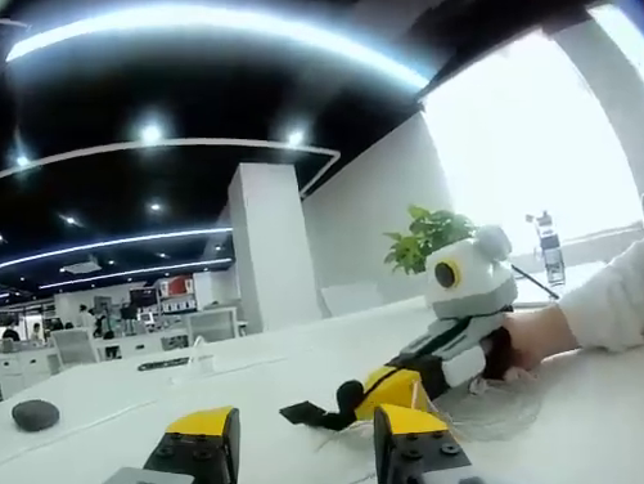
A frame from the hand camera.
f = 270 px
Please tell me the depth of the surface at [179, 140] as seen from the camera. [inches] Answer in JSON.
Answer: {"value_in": 91.6}
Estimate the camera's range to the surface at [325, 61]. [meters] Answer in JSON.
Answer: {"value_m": 1.987}
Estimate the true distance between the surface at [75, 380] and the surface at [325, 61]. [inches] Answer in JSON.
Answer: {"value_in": 100.8}
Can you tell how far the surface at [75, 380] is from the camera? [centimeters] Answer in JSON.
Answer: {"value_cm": 38.9}
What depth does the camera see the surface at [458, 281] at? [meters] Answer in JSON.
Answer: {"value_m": 0.208}
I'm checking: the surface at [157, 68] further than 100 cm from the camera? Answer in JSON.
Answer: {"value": true}
